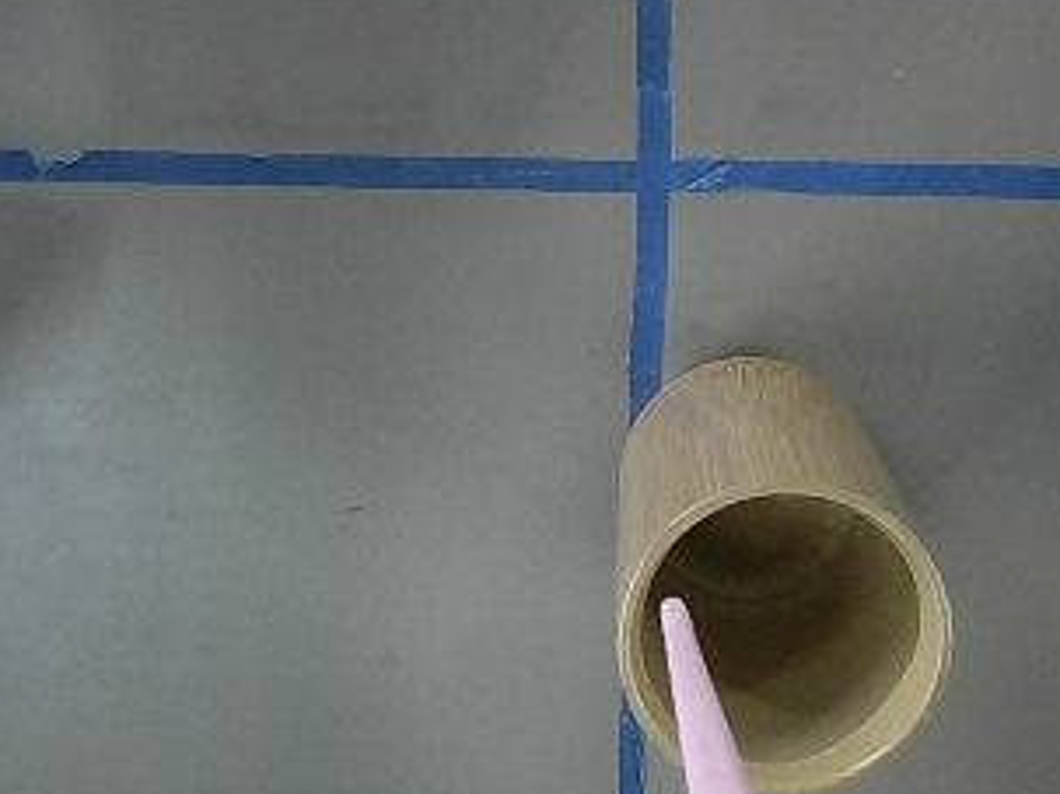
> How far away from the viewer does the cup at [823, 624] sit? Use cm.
47.3 cm
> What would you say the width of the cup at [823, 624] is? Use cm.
7.8 cm
